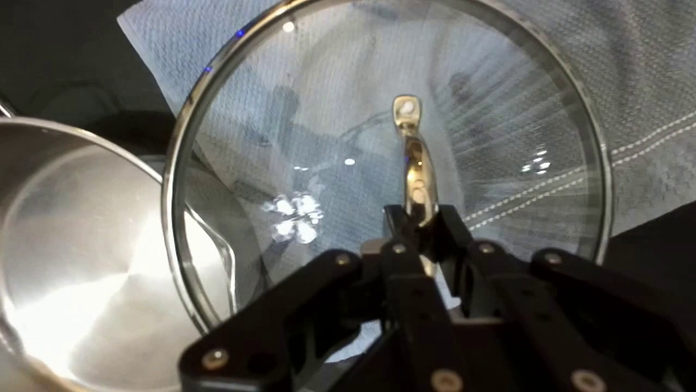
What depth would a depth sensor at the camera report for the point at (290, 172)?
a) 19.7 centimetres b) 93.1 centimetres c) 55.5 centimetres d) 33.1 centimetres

d) 33.1 centimetres

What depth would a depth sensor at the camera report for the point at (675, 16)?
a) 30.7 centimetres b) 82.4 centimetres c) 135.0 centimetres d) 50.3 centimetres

a) 30.7 centimetres

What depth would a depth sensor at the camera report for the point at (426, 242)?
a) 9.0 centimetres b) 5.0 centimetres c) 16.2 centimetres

c) 16.2 centimetres

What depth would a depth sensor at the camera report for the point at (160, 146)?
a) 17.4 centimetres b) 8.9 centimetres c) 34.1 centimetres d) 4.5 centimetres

c) 34.1 centimetres

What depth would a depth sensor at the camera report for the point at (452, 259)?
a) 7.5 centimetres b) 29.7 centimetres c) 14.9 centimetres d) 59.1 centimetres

c) 14.9 centimetres

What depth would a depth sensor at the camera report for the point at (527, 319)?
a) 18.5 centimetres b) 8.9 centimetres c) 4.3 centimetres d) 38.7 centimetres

b) 8.9 centimetres

